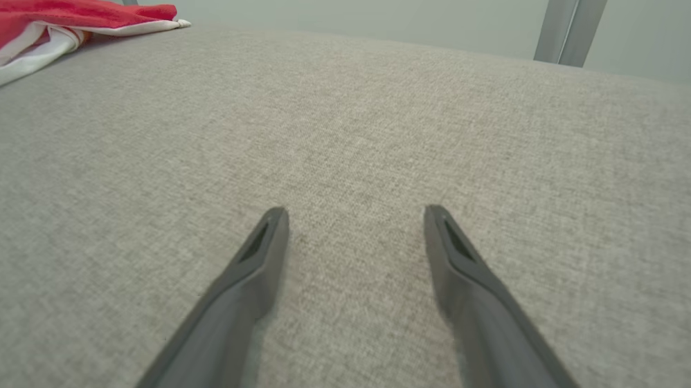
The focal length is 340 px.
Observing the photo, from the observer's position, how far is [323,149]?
139mm

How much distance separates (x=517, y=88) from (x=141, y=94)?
210 mm

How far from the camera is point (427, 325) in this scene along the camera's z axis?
0.084 metres

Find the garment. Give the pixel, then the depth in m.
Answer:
[5, 18], 0.245 m

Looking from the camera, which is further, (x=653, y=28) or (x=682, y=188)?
(x=653, y=28)

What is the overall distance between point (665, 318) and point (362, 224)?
8.0 centimetres

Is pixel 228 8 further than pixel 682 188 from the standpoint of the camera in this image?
Yes

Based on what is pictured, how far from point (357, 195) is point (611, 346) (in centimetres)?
7.8

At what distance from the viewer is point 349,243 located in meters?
0.103

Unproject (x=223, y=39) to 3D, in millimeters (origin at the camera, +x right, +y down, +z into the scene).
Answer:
(-98, -125, 269)

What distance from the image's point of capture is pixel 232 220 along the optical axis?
112mm

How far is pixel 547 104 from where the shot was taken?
160mm

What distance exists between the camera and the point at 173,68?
226 millimetres

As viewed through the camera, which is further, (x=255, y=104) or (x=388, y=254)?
(x=255, y=104)

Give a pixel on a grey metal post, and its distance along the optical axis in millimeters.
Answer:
[570, 1], 422 millimeters

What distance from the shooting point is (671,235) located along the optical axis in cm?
9.7

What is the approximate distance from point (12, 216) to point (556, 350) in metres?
0.181

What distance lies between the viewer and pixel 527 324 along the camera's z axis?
2.69 inches

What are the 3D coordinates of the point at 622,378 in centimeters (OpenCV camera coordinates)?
(5.8, 3.9, 7.0)
